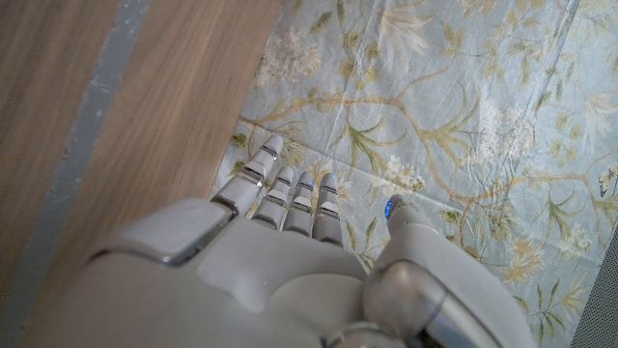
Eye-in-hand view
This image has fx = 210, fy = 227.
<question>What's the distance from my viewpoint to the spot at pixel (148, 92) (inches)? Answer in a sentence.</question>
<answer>The distance between the lens and the spot at pixel (148, 92) is 7.1 in.</answer>
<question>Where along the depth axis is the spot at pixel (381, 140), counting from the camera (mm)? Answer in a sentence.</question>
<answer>The spot at pixel (381, 140) sits 403 mm from the camera.</answer>
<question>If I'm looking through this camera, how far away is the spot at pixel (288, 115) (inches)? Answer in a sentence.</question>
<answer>The spot at pixel (288, 115) lies at roughly 15.8 in from the camera.</answer>
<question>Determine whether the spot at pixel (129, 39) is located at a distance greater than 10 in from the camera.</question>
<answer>No.</answer>
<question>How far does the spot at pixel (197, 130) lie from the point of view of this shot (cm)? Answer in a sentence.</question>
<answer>In camera coordinates, the spot at pixel (197, 130) has a depth of 27.6 cm.</answer>
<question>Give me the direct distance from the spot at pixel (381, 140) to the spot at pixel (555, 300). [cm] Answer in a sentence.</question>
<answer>In the real scene, the spot at pixel (381, 140) and the spot at pixel (555, 300) are separated by 51.0 cm, point to point.</answer>
